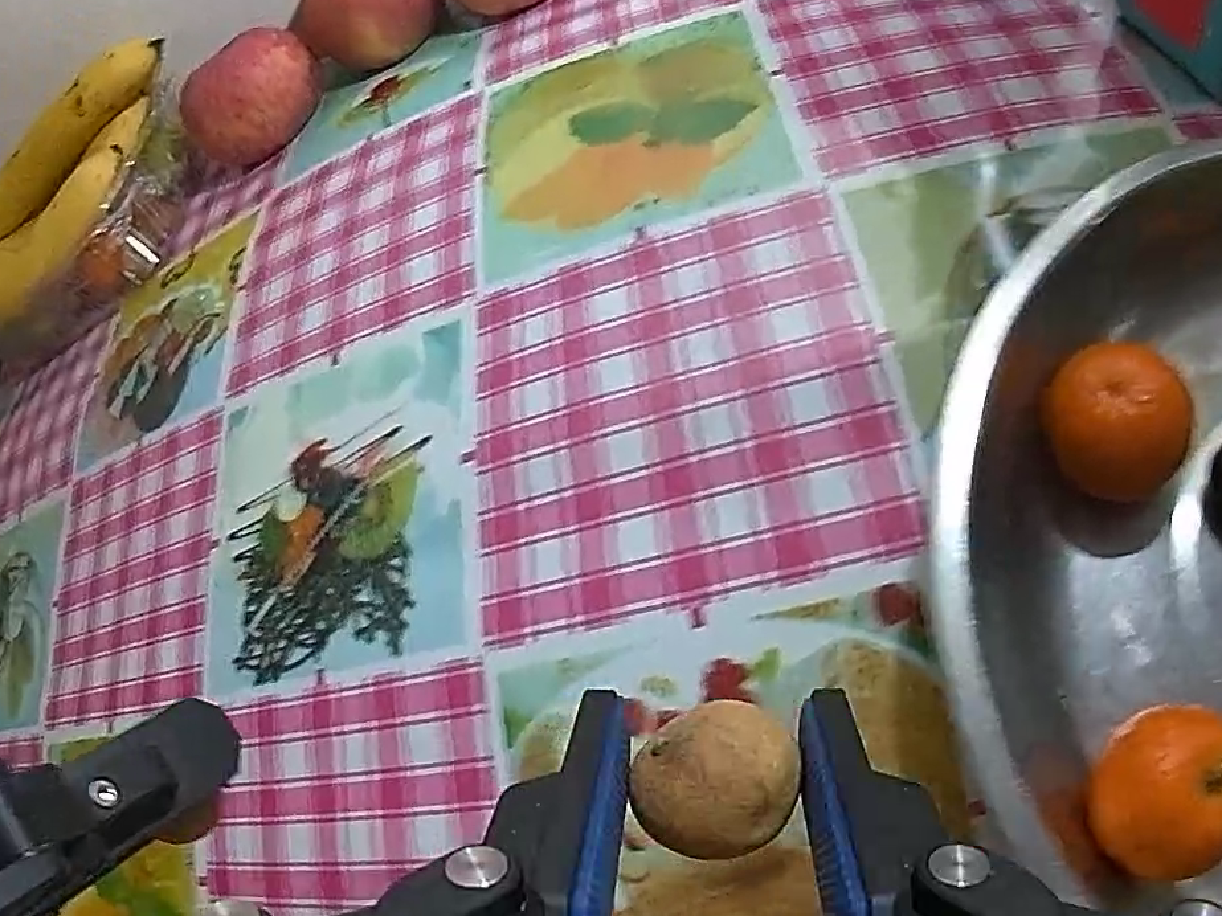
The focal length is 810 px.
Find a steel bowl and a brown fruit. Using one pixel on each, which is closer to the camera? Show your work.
Steel bowl: pixel (1073, 614), depth ≈ 17.4 cm
Brown fruit: pixel (711, 788), depth ≈ 10.9 cm
Compare the depths: 10.9 < 17.4
Closer to the camera: brown fruit
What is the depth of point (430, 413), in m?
0.254
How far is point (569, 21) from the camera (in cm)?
31.9
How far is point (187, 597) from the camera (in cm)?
26.1
